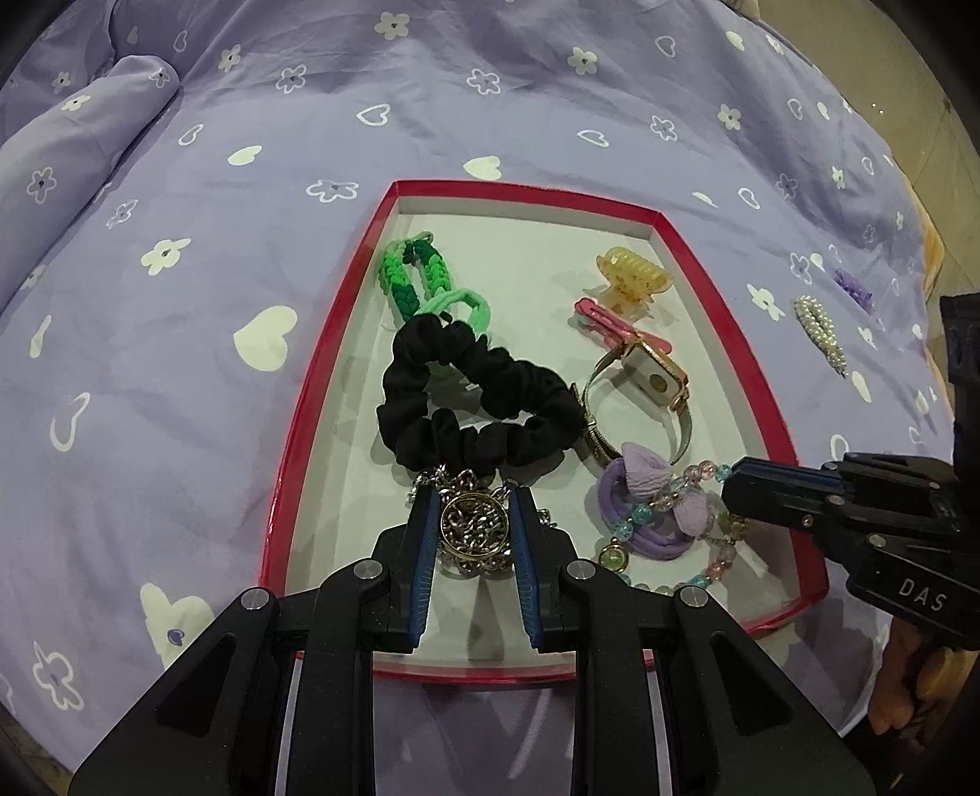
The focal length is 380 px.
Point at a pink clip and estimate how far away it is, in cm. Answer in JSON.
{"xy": [593, 316], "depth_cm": 19.1}
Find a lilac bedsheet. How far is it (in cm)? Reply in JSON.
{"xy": [178, 302], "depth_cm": 17.7}
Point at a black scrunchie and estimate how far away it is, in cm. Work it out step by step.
Location: (423, 443)
Opposite edges: (382, 383), (582, 430)
Size in pixels = sqrt((582 - 382)**2 + (430 - 383)**2) = 205 px
True size ~ 7.9 cm
Depth = focal length * true size / size in pixels = 380 * 7.9 / 205 = 14.6 cm
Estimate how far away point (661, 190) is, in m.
0.305
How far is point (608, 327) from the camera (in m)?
0.187
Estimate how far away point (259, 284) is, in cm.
19.0
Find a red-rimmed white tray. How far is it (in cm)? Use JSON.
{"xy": [525, 247], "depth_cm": 24.1}
